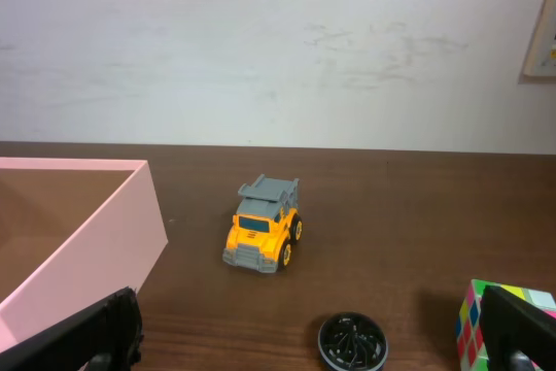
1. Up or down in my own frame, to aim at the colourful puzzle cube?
down
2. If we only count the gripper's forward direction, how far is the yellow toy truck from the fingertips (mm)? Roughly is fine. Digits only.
205
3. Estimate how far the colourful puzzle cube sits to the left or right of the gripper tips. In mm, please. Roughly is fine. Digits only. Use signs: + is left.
-125
